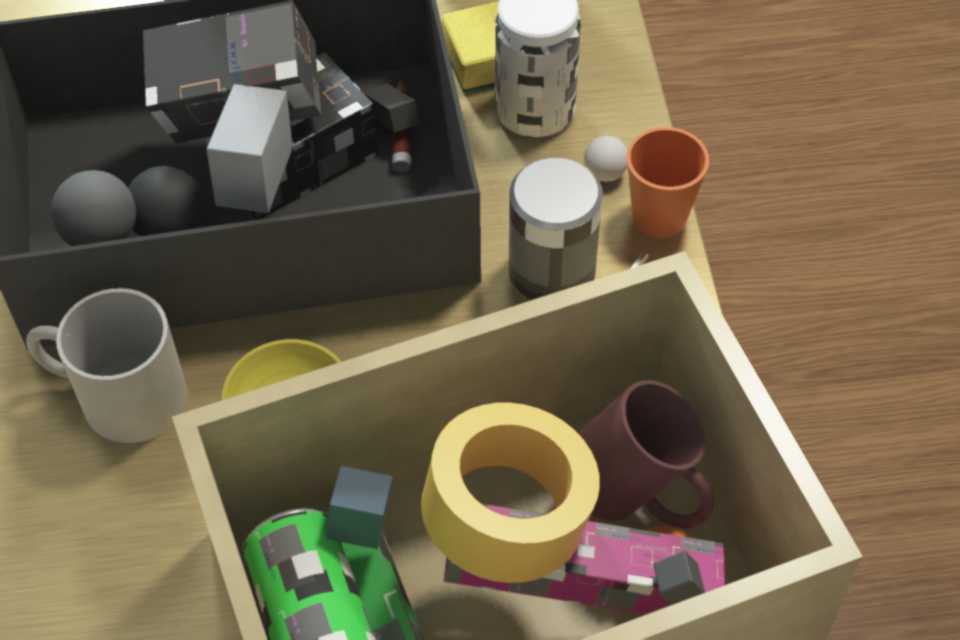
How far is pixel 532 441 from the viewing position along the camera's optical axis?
1.060 m

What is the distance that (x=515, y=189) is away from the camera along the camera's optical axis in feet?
4.049

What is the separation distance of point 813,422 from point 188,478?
1.145 metres

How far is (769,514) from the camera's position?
1.083 metres

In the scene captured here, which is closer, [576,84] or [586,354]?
[586,354]

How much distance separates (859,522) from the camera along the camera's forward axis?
2.045 meters

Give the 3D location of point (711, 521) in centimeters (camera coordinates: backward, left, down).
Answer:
(-118.5, -17.6, 15.3)

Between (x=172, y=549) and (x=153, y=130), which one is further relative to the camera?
(x=153, y=130)

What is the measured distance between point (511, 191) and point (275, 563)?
1.191 ft

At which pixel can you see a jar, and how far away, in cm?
(536, 65), 132.8 cm

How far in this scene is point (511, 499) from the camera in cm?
119.7

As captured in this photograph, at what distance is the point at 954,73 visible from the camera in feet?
8.204

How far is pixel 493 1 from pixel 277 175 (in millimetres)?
360

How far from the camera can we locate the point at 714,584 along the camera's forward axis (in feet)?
3.454

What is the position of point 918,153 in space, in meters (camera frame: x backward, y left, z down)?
(-2.405, -0.677, -0.257)

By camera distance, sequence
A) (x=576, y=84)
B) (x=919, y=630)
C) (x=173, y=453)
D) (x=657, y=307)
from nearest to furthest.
(x=657, y=307)
(x=173, y=453)
(x=576, y=84)
(x=919, y=630)

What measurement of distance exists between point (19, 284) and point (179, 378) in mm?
143

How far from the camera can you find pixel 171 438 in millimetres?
1234

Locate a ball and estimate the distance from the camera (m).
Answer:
(166, 201), 1.277 m
